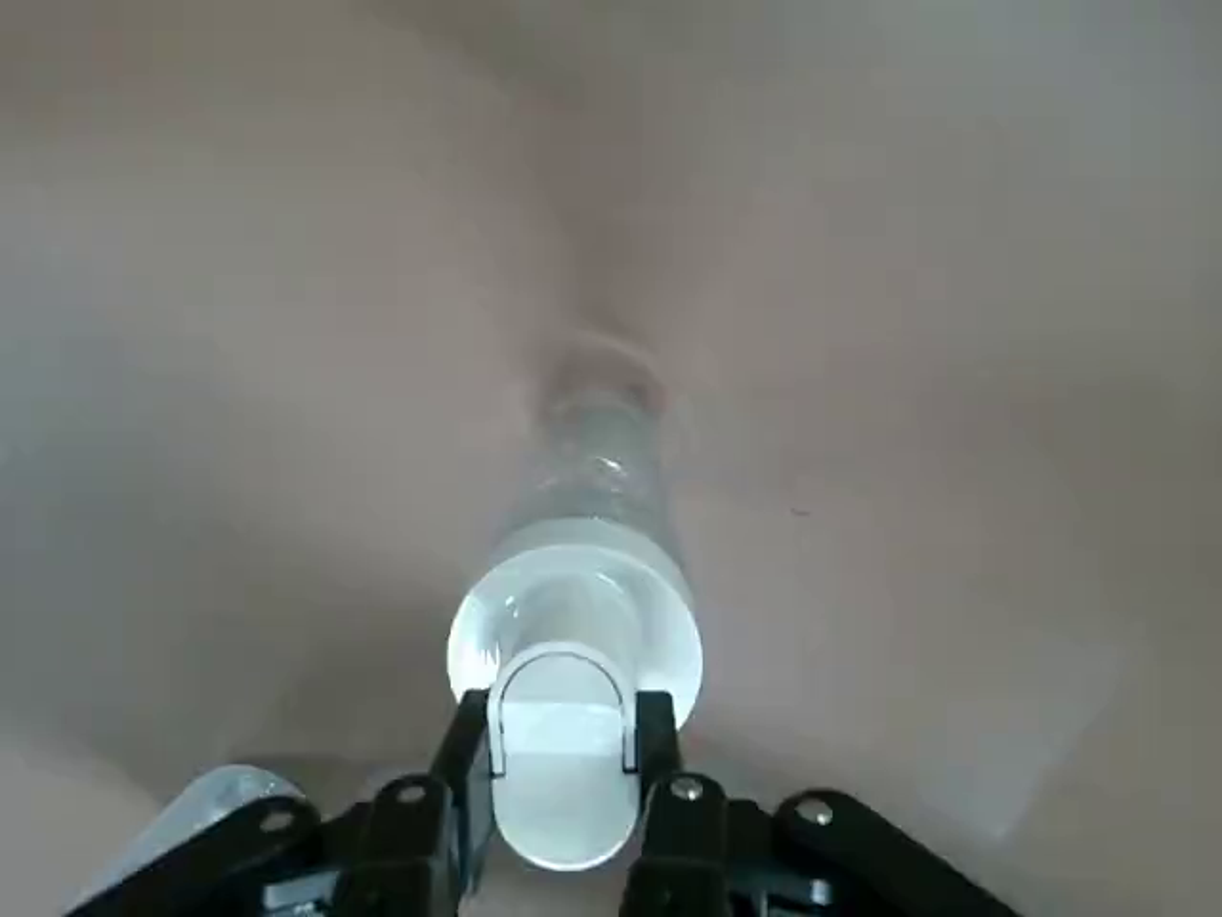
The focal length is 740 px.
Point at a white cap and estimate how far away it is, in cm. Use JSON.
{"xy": [575, 625], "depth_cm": 14.7}
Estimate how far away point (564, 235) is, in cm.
37.7
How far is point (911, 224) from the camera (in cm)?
37.6
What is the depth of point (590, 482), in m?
0.253
